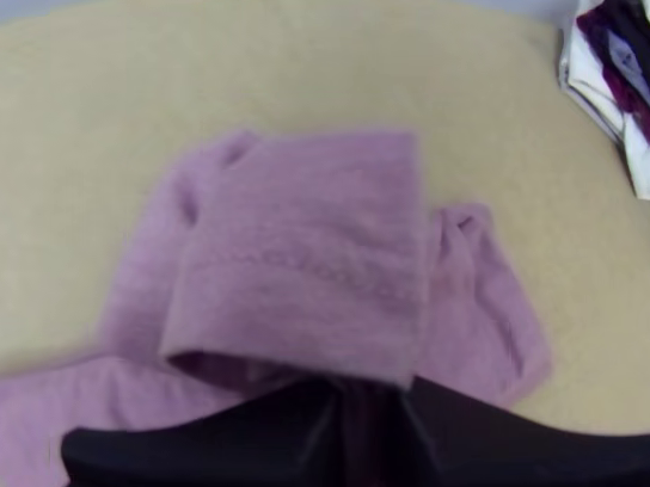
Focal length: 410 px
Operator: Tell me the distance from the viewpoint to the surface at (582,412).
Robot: It's 9.9 in away.
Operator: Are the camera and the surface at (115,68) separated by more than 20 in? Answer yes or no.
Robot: No
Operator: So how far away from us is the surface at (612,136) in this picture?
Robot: Looks like 14.6 in.
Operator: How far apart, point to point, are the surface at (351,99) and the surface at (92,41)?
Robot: Roughly 7.2 in in a straight line.
